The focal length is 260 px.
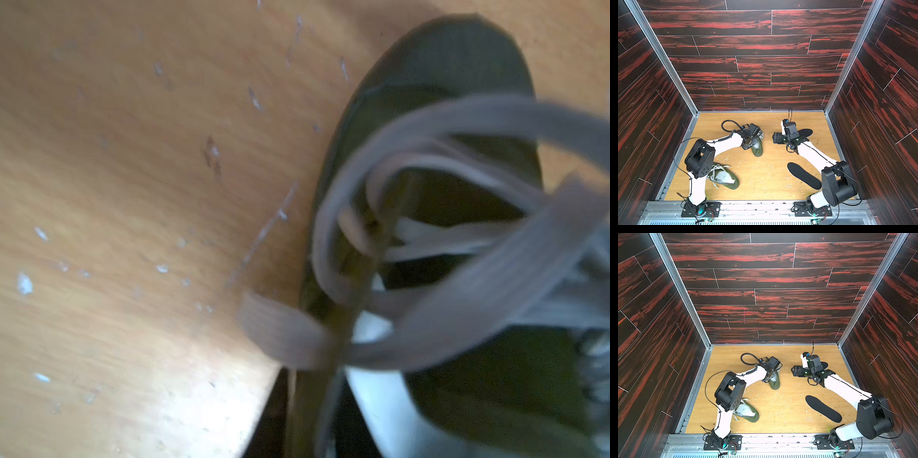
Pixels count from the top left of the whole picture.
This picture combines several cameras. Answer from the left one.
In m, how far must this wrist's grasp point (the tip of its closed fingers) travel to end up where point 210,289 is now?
0.06

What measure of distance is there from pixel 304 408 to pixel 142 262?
0.10 m

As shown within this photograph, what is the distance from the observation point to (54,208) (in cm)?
10.9

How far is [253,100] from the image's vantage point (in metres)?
0.12

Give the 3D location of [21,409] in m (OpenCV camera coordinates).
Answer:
(-0.120, 0.071, 0.107)

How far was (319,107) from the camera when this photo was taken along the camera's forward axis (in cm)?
13.0

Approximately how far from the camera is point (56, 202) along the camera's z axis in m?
0.11

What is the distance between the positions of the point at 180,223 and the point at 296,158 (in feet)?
0.20

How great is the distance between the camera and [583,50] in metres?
0.16

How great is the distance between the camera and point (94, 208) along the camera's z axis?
11.2cm

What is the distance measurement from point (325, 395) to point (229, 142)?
106 millimetres

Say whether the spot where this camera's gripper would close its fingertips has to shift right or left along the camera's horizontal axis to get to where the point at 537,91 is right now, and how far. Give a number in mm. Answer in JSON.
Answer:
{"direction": "right", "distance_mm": 141}

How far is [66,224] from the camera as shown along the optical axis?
0.360 ft

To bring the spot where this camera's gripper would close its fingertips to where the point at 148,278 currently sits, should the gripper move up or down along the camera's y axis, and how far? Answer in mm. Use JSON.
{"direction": "up", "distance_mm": 30}

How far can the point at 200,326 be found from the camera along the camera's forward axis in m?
0.12

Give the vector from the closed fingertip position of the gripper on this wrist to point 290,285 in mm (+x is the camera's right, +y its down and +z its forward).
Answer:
(-7, -25, 33)

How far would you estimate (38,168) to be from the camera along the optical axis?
108mm

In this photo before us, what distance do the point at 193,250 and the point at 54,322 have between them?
63 millimetres

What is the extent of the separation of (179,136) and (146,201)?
0.03 meters

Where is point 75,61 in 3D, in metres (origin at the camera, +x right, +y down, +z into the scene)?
(-0.098, -0.067, 0.110)

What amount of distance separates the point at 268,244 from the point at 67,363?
0.324ft

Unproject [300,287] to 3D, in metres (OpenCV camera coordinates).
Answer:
(-0.002, 0.027, 0.127)
